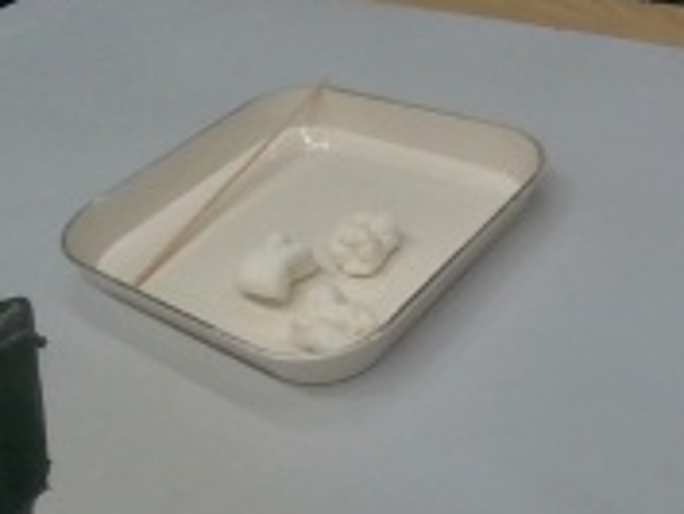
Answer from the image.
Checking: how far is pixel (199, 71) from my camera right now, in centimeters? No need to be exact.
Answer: Around 48 cm
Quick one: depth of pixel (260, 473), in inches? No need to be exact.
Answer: Around 9 in
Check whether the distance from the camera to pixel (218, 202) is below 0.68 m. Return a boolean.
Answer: True
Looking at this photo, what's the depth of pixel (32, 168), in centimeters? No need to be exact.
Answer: Around 42 cm
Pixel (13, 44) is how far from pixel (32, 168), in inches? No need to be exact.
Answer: Around 7 in
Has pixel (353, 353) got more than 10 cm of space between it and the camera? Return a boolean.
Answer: True
